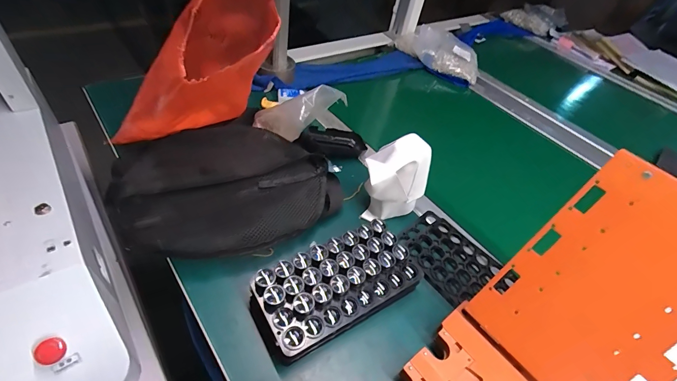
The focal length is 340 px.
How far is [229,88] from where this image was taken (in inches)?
20.76

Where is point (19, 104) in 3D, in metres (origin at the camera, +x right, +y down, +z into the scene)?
(-0.554, -0.149, 0.582)

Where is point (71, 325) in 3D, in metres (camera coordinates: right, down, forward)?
(-0.327, 0.166, 0.411)

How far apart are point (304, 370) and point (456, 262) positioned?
25.4cm

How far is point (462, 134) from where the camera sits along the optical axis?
102.9 centimetres

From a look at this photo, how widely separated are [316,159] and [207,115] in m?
0.218

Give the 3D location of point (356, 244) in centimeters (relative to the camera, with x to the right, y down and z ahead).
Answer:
(2.3, 6.8, 42.6)

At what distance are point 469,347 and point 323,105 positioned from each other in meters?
0.402

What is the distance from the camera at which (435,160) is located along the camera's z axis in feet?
3.790

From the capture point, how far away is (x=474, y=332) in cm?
38.7

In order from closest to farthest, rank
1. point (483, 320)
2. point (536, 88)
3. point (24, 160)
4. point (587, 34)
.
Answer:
point (483, 320)
point (24, 160)
point (587, 34)
point (536, 88)

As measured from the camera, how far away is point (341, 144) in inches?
23.94

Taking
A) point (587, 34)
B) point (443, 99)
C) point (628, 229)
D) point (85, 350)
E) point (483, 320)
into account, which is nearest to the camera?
point (628, 229)

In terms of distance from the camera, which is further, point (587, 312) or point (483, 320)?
point (483, 320)

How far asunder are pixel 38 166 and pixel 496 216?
1.205 meters

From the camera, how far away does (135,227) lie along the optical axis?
43.9cm

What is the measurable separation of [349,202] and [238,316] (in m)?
0.234

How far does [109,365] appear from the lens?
0.433 metres

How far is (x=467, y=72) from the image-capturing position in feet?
2.840

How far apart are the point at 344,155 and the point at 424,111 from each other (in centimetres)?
53.4

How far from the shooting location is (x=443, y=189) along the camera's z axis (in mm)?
1201

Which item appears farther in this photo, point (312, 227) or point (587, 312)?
point (312, 227)

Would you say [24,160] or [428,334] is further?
[24,160]
